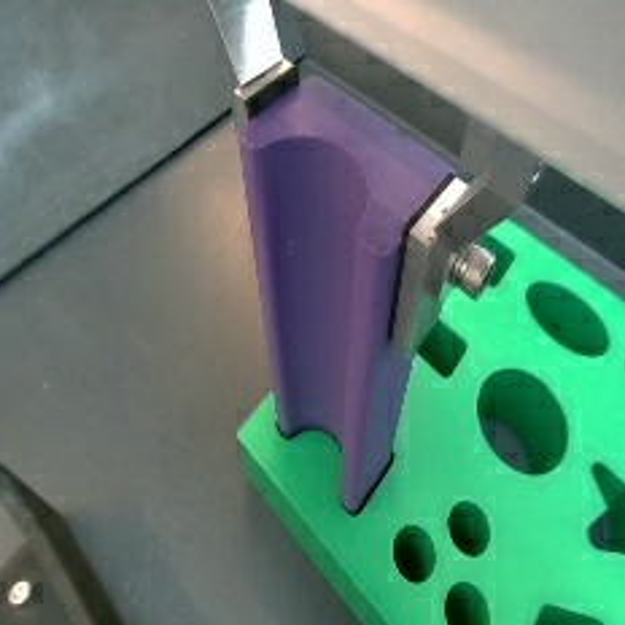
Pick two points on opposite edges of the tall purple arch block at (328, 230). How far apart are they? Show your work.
Physical size ≈ 14.3 cm
Edges: (287, 434), (355, 104)
Size in the image = √((355 - 287)² + (434 - 104)²) = 337 px
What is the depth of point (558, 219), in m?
0.379
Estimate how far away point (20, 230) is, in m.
0.354
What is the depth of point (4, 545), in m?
0.260
